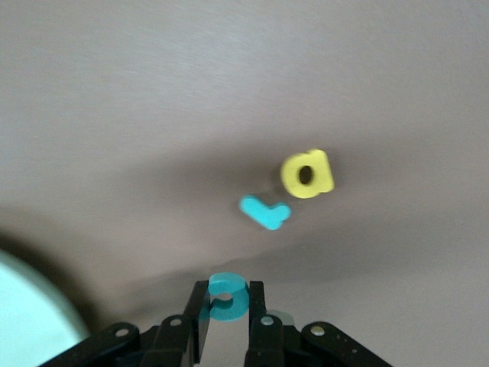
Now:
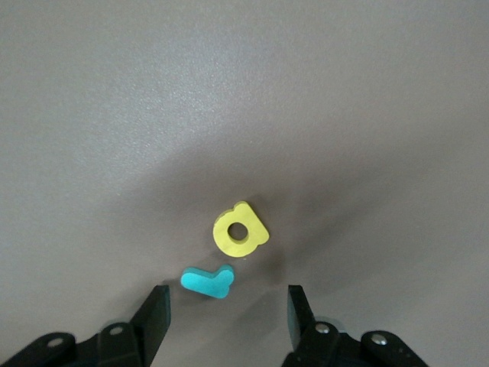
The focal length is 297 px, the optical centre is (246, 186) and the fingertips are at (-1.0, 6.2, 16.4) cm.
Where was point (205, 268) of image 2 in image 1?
[265, 200]
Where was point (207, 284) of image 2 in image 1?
[263, 213]
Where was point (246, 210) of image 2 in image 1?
[320, 157]
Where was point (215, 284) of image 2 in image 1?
[270, 215]
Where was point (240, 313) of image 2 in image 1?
[285, 247]
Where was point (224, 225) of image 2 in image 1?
[295, 165]
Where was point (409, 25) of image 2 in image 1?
out of view
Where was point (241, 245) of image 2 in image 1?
[305, 188]
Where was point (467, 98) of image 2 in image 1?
out of view
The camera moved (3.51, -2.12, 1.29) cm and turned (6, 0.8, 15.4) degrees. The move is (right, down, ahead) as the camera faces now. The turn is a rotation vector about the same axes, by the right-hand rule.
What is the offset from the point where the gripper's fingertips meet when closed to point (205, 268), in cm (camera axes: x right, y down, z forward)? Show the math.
Same point in image 1: (265, 200)
Lens distortion: small
With the camera's turn undone = (265, 200) rotated by (-6, -0.8, -15.4) degrees = (268, 226)
Parallax in x = 268 − 205 = 63 px
Pixels from centre = 268 − 246 = 22 px
Depth = (focal length × move right − pixels from centre × move ahead) / parallax = (297 × 3.51 − 22 × 1.29) / 63 = (1042.47 − 28.38) / 63 = 1014.09 / 63 = 16.1 cm
Right of the camera = (x − centre x) × depth / focal length = (205 − 246) × 16.1 / 297 = -2.2 cm
Down from the camera = (y − centre y) × depth / focal length = (268 − 186) × 16.1 / 297 = 4.4 cm
From the fingertips = (right, down, depth) − fingertips = (-2.2, 4.4, 16.1) − (-1.0, 6.2, 16.4) = (-1.2, -1.8, -0.3) cm
Would the fingertips close on that exact spot? no
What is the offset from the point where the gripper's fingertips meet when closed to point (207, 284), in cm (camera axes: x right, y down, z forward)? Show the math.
Same point in image 1: (263, 213)
Lens distortion: small
With the camera's turn undone = (263, 213) rotated by (-6, -0.8, -15.4) degrees = (270, 239)
Parallax in x = 270 − 207 = 63 px
Pixels from centre = 270 − 246 = 24 px
Depth = (focal length × move right − pixels from centre × move ahead) / parallax = (297 × 3.51 − 24 × 1.29) / 63 = (1042.47 − 30.96) / 63 = 1011.51 / 63 = 16.1 cm
Right of the camera = (x − centre x) × depth / focal length = (207 − 246) × 16.1 / 297 = -2.1 cm
Down from the camera = (y − centre y) × depth / focal length = (284 − 186) × 16.1 / 297 = 5.3 cm
From the fingertips = (right, down, depth) − fingertips = (-2.1, 5.3, 16.1) − (-1.0, 6.2, 16.4) = (-1.1, -0.9, -0.3) cm
Would the fingertips close on that exact spot? maybe
